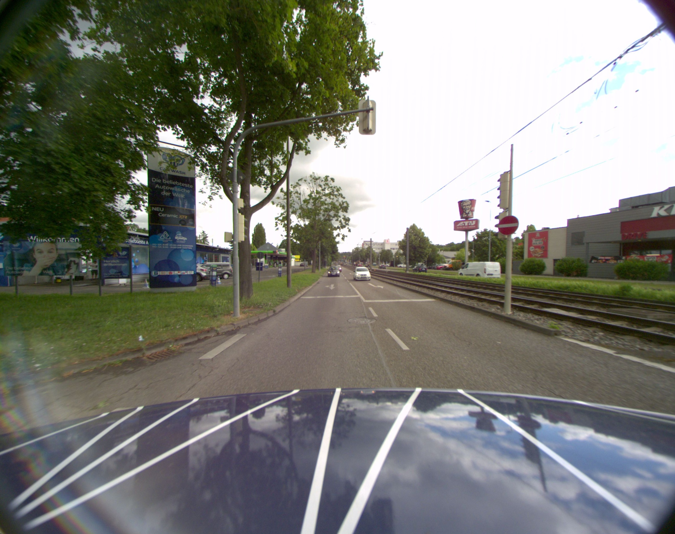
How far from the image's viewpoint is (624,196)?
28188mm

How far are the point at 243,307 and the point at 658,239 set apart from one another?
132 ft

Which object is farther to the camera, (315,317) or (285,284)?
(285,284)

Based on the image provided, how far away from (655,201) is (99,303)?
48884mm

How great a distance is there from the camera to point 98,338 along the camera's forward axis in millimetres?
5073

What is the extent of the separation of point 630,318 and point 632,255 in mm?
24878

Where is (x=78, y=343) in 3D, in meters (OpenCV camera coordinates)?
(-5.30, 1.49, 4.82)

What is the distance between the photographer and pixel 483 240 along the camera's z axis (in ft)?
166

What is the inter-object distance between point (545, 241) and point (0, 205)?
5034 centimetres

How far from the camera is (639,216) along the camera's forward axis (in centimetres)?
2589

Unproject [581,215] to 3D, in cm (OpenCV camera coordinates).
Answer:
(3186, -711, 3107)

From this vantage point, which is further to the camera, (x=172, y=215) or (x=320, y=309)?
(x=172, y=215)

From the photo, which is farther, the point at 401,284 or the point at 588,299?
the point at 401,284

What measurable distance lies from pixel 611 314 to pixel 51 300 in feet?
68.6

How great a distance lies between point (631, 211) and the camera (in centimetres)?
2643

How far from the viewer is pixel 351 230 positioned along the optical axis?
3738cm

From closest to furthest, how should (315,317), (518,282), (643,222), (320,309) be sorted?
(315,317) < (320,309) < (518,282) < (643,222)

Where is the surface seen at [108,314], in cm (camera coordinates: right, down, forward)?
(-725, 139, 745)

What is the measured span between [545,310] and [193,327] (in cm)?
1075

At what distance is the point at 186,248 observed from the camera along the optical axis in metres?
12.7

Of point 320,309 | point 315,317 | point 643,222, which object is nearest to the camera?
point 315,317

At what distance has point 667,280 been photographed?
1927 cm

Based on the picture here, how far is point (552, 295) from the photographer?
10.7 metres
